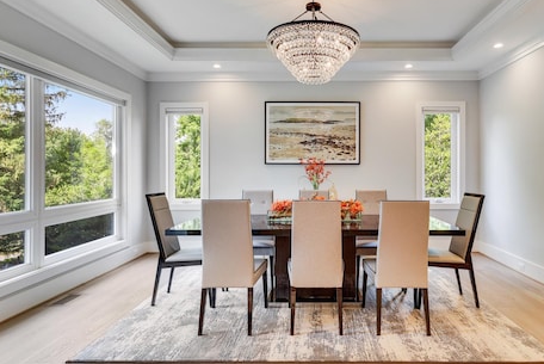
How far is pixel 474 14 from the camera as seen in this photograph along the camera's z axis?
11.1 ft

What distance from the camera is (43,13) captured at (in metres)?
3.30

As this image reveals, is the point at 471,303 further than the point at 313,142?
No

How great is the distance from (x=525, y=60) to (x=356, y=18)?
203cm

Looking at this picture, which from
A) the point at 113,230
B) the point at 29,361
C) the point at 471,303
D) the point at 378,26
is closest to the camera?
the point at 29,361

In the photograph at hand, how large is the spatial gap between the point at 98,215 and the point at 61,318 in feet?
4.92

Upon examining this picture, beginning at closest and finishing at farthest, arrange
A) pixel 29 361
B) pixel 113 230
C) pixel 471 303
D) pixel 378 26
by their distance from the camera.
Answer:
1. pixel 29 361
2. pixel 471 303
3. pixel 378 26
4. pixel 113 230

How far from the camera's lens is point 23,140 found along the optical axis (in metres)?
3.31

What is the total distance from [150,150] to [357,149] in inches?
116

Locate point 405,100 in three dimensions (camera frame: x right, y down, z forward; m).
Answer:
(1.92, -1.17, 4.93)

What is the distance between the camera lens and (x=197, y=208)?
17.2 feet

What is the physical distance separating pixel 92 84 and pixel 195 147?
1632 millimetres

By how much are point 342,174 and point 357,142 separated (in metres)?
0.50

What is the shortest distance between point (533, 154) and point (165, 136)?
185 inches

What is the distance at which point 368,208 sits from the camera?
3921 millimetres

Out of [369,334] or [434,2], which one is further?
[434,2]

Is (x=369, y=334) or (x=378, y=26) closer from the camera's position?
(x=369, y=334)

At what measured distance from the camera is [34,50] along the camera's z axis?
10.8ft

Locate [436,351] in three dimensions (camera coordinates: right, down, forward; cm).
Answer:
(107, 110, 225)

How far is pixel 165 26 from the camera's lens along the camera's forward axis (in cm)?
408

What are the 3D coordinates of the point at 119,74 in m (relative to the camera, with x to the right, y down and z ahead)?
(-1.85, -1.34, 4.68)

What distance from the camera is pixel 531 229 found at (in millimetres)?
3614

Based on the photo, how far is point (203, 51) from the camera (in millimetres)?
4559
